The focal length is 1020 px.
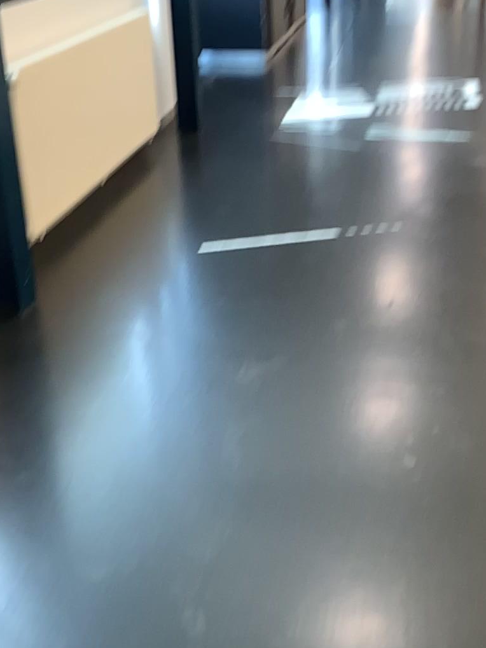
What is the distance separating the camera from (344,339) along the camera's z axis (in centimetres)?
375

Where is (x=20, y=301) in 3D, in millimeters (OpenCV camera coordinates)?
(-882, -91, 4115)

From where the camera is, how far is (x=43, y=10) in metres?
4.89

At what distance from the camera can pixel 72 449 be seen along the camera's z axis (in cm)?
309

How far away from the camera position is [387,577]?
2.46 meters

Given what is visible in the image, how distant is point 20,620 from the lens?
2379mm

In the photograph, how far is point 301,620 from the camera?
7.66ft

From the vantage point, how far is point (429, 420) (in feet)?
10.4

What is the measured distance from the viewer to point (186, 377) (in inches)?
138

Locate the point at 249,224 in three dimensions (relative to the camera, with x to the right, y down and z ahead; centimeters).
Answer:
(3, -49, 500)

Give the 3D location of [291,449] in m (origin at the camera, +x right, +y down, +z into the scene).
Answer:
(0.15, 0.37, 3.04)

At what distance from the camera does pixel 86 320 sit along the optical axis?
401 cm
